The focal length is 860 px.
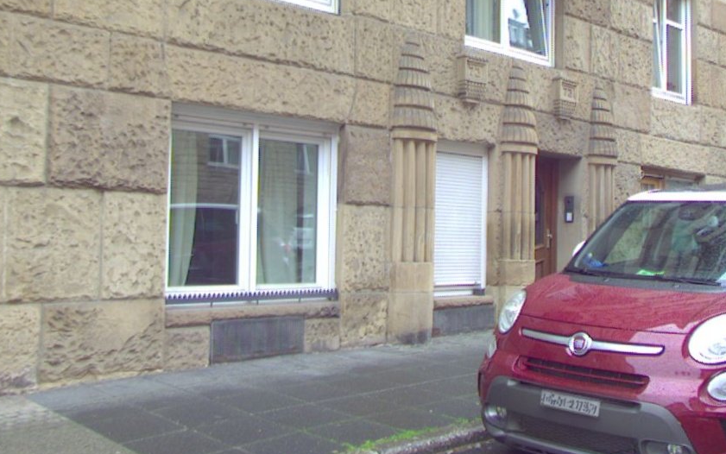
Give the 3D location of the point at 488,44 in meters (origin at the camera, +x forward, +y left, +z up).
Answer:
(10.32, -1.48, 2.11)

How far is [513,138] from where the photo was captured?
1026 centimetres

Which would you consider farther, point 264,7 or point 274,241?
point 274,241

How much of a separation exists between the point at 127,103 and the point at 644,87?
8.38 metres

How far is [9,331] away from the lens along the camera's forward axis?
6.15 metres

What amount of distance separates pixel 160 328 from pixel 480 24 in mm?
5900

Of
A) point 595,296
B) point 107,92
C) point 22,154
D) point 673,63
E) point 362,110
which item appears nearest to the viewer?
point 595,296

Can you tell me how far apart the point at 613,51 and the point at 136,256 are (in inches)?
307

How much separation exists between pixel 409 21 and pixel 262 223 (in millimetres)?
2591

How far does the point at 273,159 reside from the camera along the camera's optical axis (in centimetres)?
880

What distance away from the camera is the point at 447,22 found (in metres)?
9.52

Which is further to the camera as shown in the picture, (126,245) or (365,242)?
(365,242)

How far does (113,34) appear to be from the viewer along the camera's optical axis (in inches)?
264

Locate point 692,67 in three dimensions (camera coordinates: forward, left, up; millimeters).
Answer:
(13928, -5214, 2446)

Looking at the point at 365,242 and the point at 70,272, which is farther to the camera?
the point at 365,242

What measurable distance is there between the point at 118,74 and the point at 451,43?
13.7ft

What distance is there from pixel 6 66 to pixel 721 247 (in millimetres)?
5785

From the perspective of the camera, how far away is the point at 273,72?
7829 mm

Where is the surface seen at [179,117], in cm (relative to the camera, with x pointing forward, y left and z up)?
(739, 162, 92)

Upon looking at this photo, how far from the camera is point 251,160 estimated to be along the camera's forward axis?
792 cm

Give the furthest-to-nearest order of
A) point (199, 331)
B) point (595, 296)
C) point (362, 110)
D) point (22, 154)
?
point (362, 110) → point (199, 331) → point (22, 154) → point (595, 296)

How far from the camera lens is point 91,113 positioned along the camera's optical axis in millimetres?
6595

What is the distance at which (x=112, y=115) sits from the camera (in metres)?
6.71
